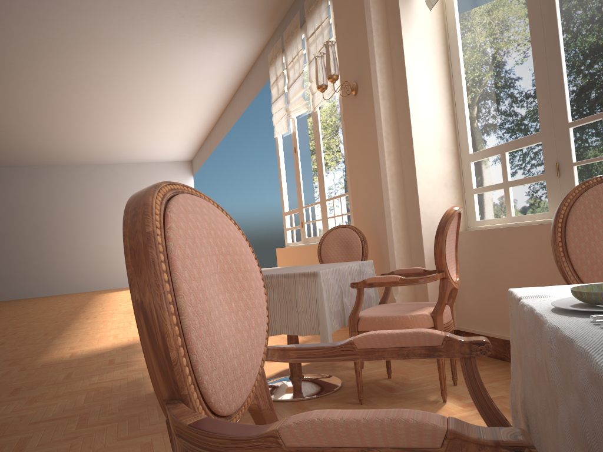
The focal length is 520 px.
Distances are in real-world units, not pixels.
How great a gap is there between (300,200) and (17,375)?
12.8 feet

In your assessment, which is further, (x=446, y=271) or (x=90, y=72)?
(x=90, y=72)

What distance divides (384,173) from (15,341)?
5005 millimetres

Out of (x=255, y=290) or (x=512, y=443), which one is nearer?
(x=512, y=443)

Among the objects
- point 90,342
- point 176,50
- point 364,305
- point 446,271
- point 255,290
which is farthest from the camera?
point 176,50

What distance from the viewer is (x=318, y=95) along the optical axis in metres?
5.88

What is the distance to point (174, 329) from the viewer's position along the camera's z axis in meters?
0.67

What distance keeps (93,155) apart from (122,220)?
2.46m

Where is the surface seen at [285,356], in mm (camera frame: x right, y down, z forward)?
(-32, 243, 1019)

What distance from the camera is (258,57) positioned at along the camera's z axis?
28.5ft

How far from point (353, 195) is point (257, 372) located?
3.31m

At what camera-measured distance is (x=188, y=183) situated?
57.4 feet

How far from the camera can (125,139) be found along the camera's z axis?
1360cm

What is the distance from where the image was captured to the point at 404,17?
3562 millimetres

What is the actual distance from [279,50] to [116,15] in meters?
2.15

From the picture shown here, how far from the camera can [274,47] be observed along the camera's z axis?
738 cm

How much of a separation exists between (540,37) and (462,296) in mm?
1635

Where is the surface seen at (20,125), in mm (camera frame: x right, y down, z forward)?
(-6117, -2340, 11383)

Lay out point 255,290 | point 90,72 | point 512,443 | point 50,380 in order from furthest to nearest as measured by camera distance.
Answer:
point 90,72 > point 50,380 > point 255,290 > point 512,443

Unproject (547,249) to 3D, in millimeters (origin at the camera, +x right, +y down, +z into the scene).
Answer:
(1292, 89, 2745)

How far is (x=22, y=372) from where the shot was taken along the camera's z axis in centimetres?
419

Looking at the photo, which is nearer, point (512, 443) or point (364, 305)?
point (512, 443)

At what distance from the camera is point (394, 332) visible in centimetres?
100
